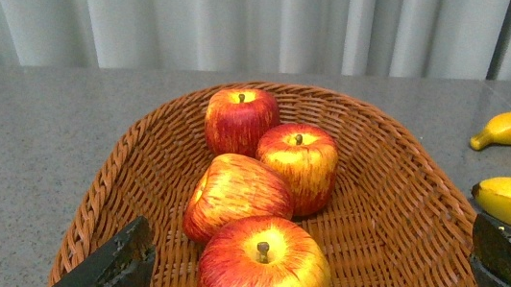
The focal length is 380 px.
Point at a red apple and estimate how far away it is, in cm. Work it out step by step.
Pixel: (239, 115)
Edge pixels: (205, 119), (276, 124)
Size in pixels = √((276 - 205)² + (124 - 119)²) = 71 px
Real size ≈ 6.4 cm
Distance from the camera = focal length × real size / size in pixels = 380 × 6.4 / 71 = 34.3 cm
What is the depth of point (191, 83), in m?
0.594
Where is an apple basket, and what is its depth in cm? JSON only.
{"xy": [391, 230], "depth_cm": 28.4}
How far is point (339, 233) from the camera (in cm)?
29.6
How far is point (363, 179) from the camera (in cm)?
34.0
